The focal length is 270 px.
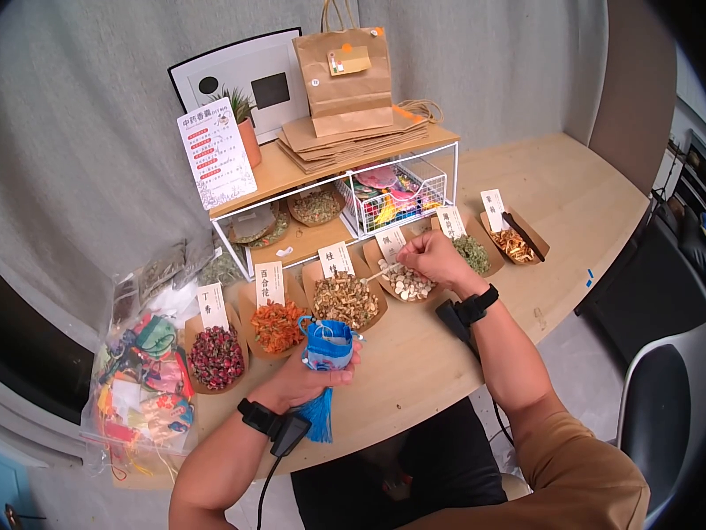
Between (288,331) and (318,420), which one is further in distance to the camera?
(288,331)

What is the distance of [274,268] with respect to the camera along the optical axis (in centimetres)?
50.2

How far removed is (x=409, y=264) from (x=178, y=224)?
0.58 m

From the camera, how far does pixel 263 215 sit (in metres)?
0.55

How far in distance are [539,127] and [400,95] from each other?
732 mm

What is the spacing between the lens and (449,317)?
404 millimetres

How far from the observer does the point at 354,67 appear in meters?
0.37

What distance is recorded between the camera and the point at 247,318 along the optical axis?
0.45 meters

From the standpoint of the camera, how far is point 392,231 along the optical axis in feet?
1.77

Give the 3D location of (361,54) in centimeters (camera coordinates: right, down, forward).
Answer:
(2.4, -35.5, 35.7)

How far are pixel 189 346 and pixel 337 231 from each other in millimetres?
377

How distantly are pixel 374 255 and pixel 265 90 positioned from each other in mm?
420

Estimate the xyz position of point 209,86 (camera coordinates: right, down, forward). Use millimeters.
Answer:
(-274, -354, 391)

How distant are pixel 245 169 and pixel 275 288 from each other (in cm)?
22.6

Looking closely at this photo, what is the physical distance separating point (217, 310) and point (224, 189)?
0.23 metres

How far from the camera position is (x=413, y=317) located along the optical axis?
45.6 cm

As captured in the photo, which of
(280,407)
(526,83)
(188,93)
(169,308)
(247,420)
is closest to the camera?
(247,420)

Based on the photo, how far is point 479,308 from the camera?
34.7 cm

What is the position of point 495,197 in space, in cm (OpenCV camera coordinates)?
(34.1, -15.7, 56.3)

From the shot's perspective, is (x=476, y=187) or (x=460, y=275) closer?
(x=460, y=275)

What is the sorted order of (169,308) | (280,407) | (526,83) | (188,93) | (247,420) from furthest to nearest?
(526,83) → (169,308) → (188,93) → (280,407) → (247,420)

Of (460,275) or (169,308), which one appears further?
(169,308)

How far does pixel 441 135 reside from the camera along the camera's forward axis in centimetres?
48.9
